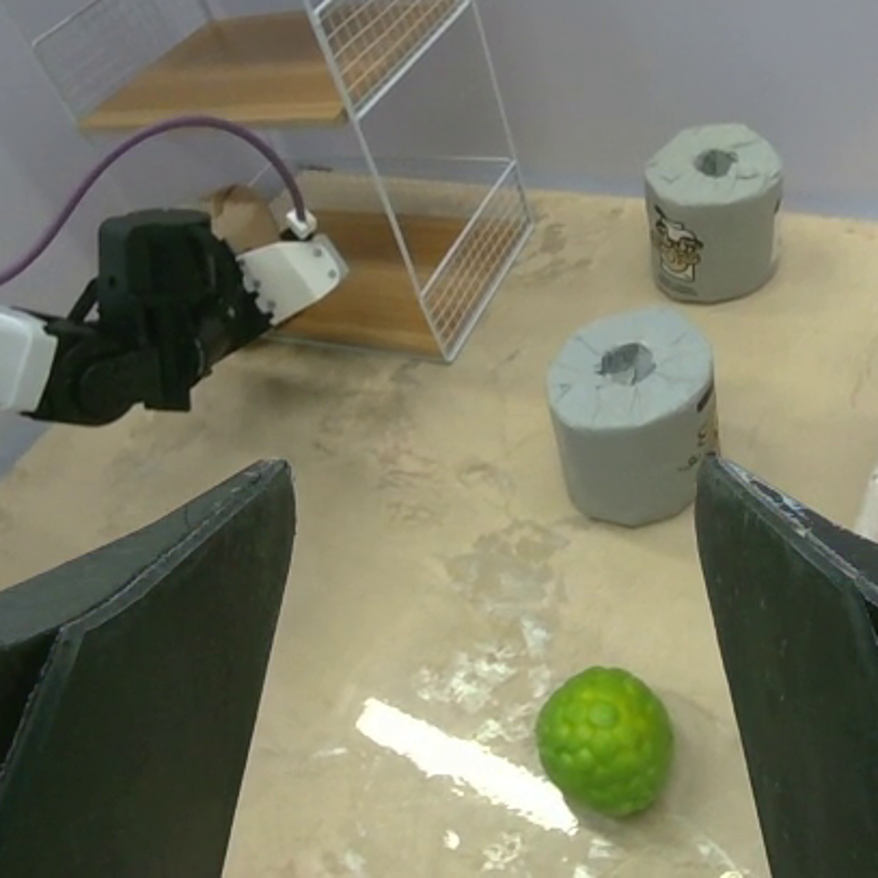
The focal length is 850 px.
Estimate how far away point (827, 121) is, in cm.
71.8
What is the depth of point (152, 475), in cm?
75.8
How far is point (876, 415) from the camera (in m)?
0.607
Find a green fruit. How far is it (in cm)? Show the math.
Location: (602, 732)
Endpoints: (556, 690), (658, 793)
Span in pixels = √((658 − 556)² + (793 − 690)²) = 145 px
Physical span ≈ 7.3 cm
Depth = focal length × physical span / span in pixels = 850 × 7.3 / 145 = 42.8 cm
